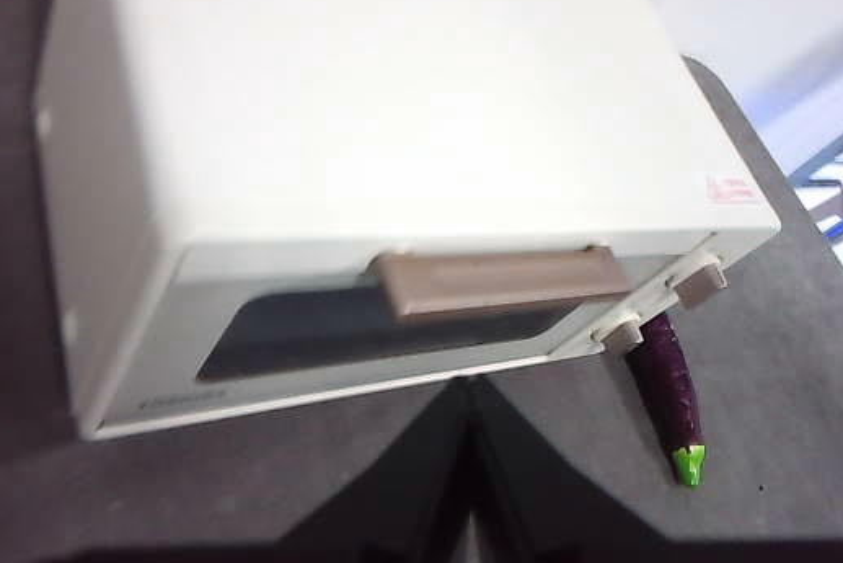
How far is the handle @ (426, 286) beyond where the jaws currently end, along the gripper axis?
A: 231 millimetres
B: 163 millimetres
C: 115 millimetres
D: 81 millimetres
B
State whether the handle appears left or right of the gripper.
A: left
B: right
A
